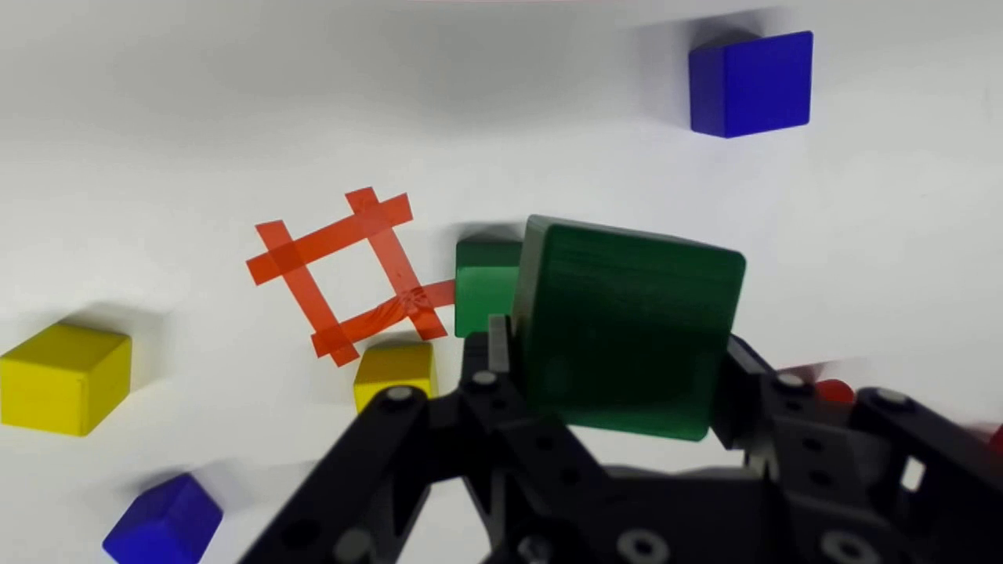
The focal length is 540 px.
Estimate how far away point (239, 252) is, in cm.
35.5
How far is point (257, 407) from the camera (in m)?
0.40
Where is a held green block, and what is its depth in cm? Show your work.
Position in the image: (631, 329)
Endpoints: (607, 430), (637, 232)
Span in the image = √((637 - 607)² + (430 - 232)²) = 200 px
True span ≈ 5.2 cm
Distance = focal length × true span / span in the image = 540 × 5.2 / 200 = 14.0 cm
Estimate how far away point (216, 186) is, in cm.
34.0
